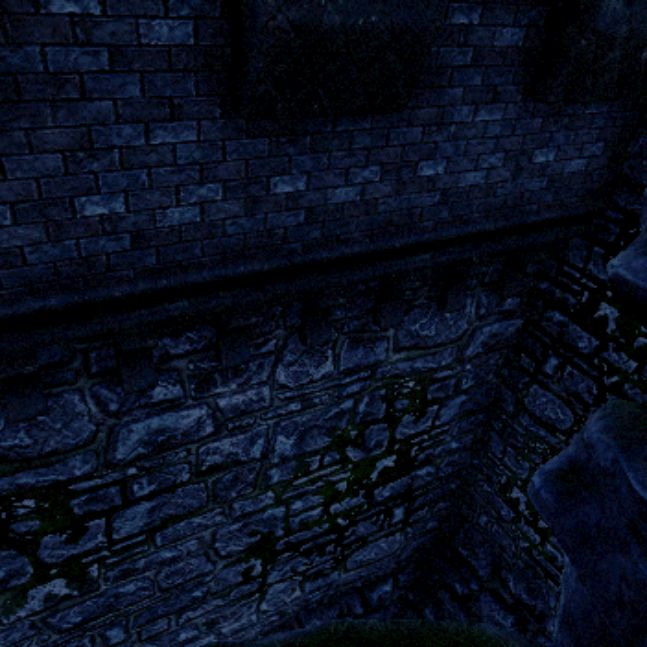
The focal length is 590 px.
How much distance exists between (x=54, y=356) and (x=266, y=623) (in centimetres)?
698

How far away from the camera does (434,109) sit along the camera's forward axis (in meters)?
5.42

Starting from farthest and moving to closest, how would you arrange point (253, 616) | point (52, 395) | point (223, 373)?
point (253, 616)
point (223, 373)
point (52, 395)

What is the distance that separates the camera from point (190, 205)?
4666 millimetres

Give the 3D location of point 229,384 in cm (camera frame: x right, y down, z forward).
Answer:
(-104, 70, 648)

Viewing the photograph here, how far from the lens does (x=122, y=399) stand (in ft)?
19.1

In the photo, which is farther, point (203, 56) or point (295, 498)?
point (295, 498)

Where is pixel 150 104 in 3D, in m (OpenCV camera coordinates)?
(-1.16, -1.42, 4.16)

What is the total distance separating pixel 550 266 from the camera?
833 centimetres

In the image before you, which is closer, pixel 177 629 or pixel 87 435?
pixel 87 435

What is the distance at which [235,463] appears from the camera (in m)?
7.21

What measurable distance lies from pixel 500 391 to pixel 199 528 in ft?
17.0

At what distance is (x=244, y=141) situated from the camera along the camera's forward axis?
4640 millimetres

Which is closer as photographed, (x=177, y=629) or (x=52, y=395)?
(x=52, y=395)

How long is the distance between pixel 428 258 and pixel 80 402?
3853mm

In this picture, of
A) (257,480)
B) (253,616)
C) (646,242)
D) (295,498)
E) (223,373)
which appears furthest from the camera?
(253,616)

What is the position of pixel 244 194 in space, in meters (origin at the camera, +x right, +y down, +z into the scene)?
(-0.63, -0.98, 4.86)

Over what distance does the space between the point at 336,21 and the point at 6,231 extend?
8.33 ft

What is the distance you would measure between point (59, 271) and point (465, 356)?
5.86 meters

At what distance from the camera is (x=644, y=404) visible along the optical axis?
4.38 m

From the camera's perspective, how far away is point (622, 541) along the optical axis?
3.32m

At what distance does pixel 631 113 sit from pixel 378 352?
3.79 meters

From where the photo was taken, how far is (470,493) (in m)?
10.6
